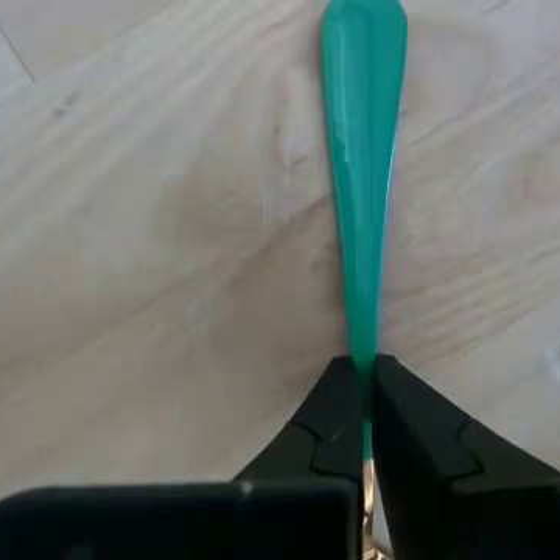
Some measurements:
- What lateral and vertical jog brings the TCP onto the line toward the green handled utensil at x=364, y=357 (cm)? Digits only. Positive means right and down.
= (0.0, -0.8)
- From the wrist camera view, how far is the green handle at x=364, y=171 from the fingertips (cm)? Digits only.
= 4.3
